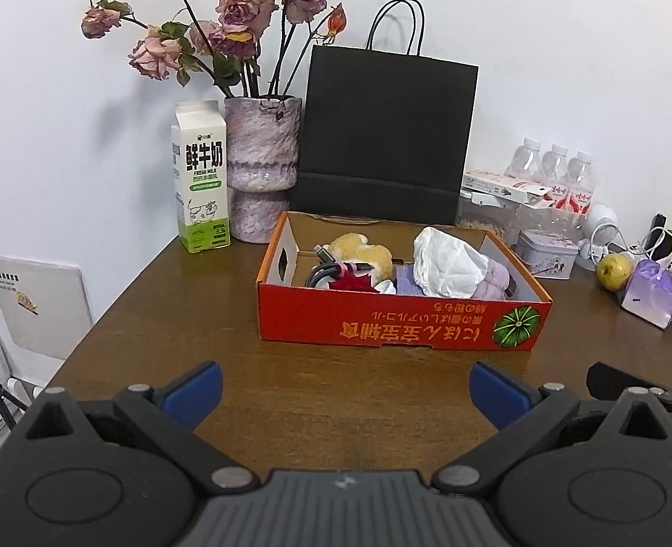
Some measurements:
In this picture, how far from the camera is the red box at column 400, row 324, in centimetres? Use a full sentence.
The camera is separated from the red box at column 400, row 324 by 40.1 cm.

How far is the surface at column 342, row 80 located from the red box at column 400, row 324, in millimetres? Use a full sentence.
From the surface at column 342, row 80 to the red box at column 400, row 324 it is 364 mm.

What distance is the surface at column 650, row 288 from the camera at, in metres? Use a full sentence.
In camera coordinates, the surface at column 650, row 288 has a depth of 0.486 m.

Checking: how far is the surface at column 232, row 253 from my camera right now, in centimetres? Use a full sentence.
The surface at column 232, row 253 lies at roughly 60.3 cm from the camera.

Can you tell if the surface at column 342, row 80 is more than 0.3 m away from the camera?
Yes.

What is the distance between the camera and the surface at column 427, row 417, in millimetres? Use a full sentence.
From the lens, the surface at column 427, row 417 is about 331 mm away.

